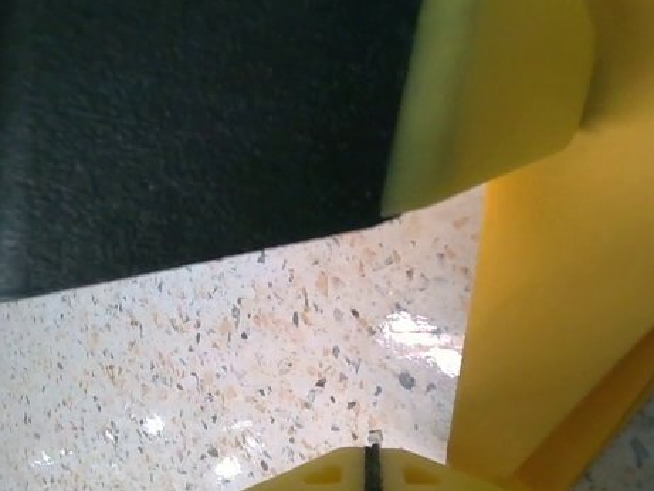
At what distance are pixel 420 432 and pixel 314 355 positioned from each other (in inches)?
1.17

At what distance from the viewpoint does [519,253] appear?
87 mm

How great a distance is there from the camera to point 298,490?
2.87 inches

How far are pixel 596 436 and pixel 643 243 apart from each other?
31 mm

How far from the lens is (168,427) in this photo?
165 mm

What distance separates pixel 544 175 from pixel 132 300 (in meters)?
0.13

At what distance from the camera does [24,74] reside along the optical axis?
44mm

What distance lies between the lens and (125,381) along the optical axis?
0.18 metres

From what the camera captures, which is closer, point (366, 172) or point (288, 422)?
point (366, 172)

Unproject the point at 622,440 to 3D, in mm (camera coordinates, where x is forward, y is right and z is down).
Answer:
(81, 45, 30)

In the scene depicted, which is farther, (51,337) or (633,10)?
(51,337)

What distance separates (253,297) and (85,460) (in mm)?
118

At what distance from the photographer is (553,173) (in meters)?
0.08

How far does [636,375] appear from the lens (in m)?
0.08

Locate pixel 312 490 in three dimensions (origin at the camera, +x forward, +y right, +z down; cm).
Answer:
(7.3, -0.2, 3.3)

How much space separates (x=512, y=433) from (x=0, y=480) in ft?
0.88

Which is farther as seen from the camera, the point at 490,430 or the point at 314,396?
the point at 314,396

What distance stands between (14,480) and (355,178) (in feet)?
0.90

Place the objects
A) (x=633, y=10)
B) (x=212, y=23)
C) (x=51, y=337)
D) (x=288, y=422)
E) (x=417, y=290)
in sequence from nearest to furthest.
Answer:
(x=212, y=23)
(x=633, y=10)
(x=417, y=290)
(x=288, y=422)
(x=51, y=337)

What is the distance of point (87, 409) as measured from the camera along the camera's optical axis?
0.20m

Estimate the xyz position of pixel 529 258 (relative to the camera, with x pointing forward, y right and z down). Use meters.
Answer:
(0.086, 0.032, 0.002)

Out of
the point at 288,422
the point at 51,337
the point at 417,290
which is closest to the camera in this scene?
the point at 417,290

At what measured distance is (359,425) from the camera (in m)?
0.12
